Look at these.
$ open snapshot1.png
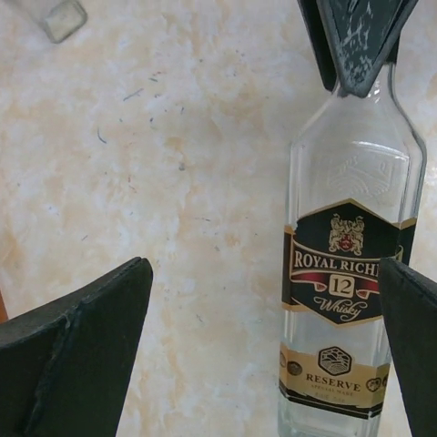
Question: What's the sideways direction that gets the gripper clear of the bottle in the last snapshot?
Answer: left

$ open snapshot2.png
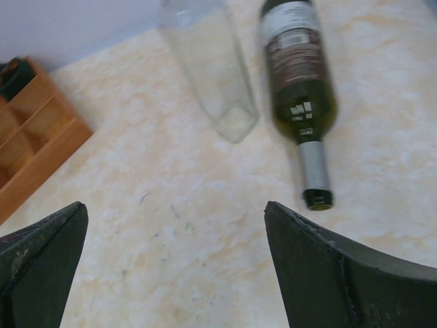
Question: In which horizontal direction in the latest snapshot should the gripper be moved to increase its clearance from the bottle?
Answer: left

